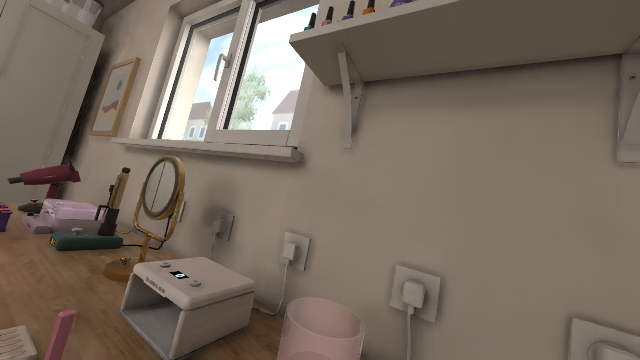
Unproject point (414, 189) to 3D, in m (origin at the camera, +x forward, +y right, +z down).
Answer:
(0.493, 0.207, 0.021)

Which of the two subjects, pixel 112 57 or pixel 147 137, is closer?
pixel 147 137

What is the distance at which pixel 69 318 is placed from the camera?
0.21 meters

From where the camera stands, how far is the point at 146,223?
1.00 metres

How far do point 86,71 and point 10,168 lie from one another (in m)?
0.78

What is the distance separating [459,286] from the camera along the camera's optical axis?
42.0 centimetres

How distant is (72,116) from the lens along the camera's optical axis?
5.169ft

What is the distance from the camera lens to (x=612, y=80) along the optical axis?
0.38 metres

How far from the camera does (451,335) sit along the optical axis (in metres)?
0.41

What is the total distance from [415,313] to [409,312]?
22 millimetres

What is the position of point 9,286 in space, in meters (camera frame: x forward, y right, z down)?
(0.461, -0.636, 0.218)

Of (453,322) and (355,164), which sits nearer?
(453,322)

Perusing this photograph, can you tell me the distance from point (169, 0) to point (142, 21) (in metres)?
0.34

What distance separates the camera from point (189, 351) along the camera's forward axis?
1.225 ft

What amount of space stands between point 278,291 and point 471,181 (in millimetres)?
532

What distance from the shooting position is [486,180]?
0.43m

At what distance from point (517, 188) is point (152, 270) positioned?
705mm

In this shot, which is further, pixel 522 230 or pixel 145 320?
pixel 145 320

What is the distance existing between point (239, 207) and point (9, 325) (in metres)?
0.47

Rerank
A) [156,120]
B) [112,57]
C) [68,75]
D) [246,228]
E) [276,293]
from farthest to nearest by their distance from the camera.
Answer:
[112,57]
[68,75]
[156,120]
[246,228]
[276,293]

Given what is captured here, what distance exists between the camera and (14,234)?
0.73 meters

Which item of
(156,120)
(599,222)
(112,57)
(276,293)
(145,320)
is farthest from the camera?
(112,57)

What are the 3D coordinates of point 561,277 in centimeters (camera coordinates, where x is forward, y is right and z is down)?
(36.0, 38.6, 15.6)
